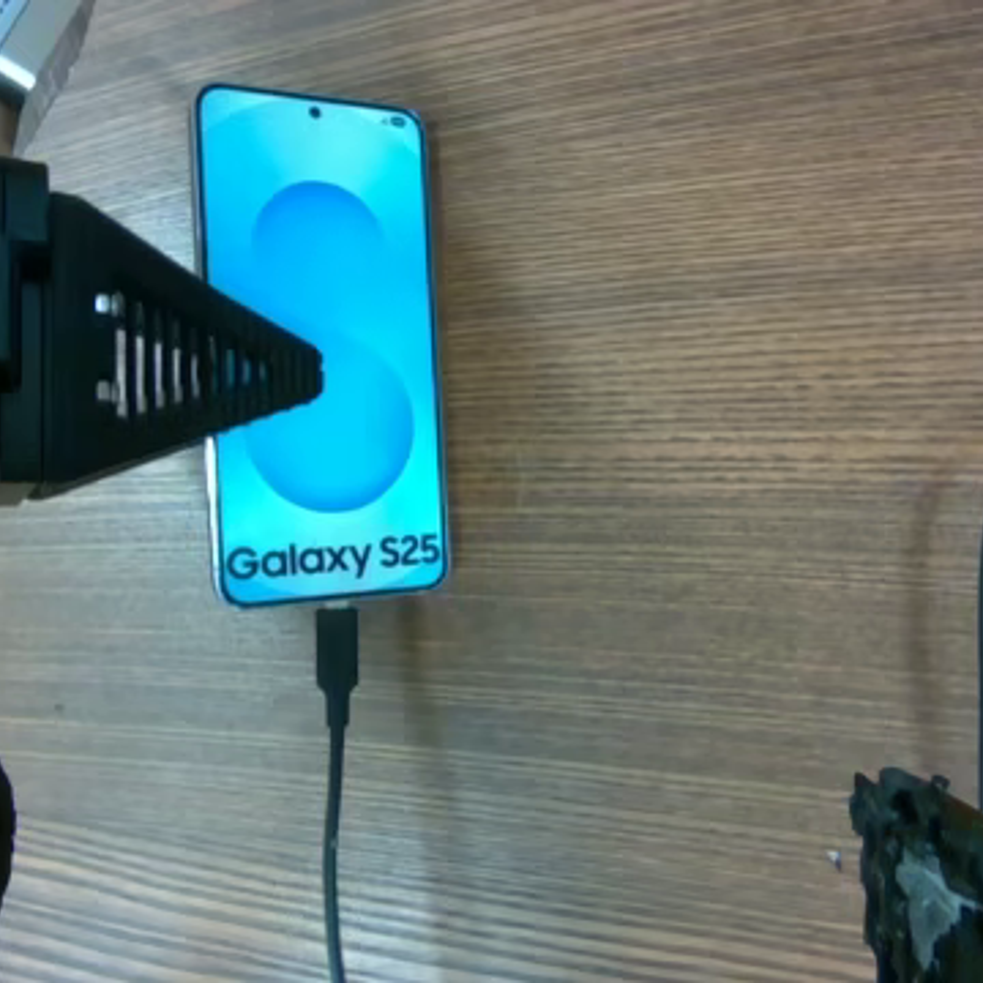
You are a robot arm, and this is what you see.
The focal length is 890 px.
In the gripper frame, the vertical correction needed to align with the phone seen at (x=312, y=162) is 5.1 centimetres up.
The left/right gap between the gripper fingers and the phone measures 3.8 centimetres to the left.
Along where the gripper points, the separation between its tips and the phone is 20.0 centimetres.
